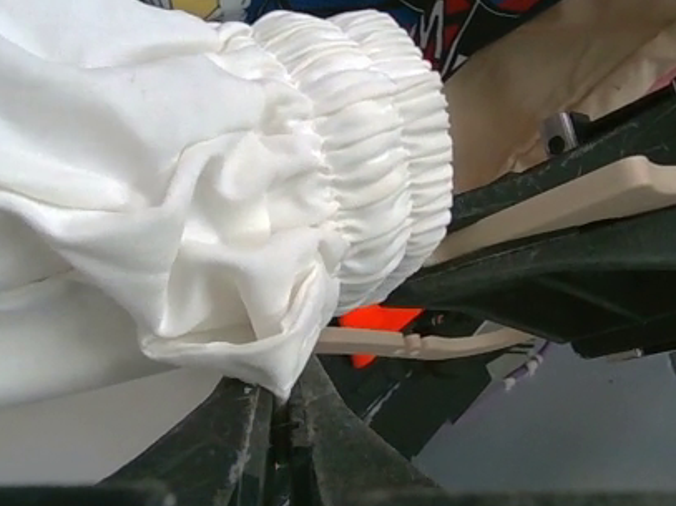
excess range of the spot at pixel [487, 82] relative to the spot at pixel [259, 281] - 16.4 inches
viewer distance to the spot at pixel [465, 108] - 21.3 inches
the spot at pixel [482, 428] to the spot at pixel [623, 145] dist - 18.5 inches
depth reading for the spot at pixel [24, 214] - 4.5 inches
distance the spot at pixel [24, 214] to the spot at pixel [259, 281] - 1.6 inches
